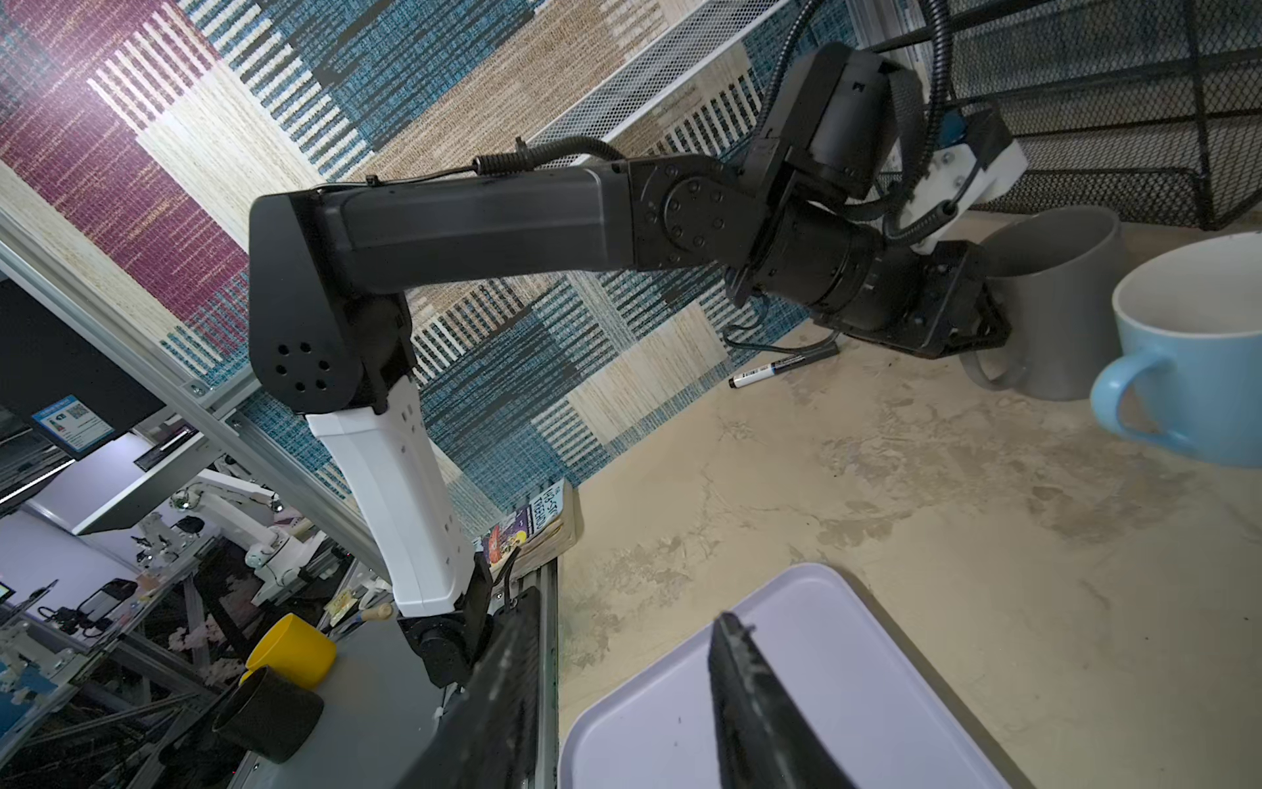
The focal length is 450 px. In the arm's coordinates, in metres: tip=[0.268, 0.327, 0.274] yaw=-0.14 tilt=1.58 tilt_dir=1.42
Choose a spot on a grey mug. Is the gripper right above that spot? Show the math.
Grey mug: at (1065, 301)
Where the gripper would land: below the picture
Gap right in the picture ≈ 0.256 m
Gap up in the picture ≈ 0.227 m
Picture right, in the arm's axes = (cos(yaw), sin(yaw)) = (cos(-0.14), sin(-0.14)) = (0.990, -0.140)
Picture up, in the arm's axes = (-sin(yaw), cos(yaw)) = (0.140, 0.990)
Move = gap right * picture right + gap up * picture up = 0.256 * (0.990, -0.140) + 0.227 * (0.140, 0.990) = (0.285, 0.189) m
Goal = tip + move = (0.268, 0.327) + (0.285, 0.189) = (0.553, 0.516) m
Distance to move = sqrt(0.285^2 + 0.189^2) = 0.342 m
Lined up (within 0.02 m)? 0.342 >= 0.02, so no
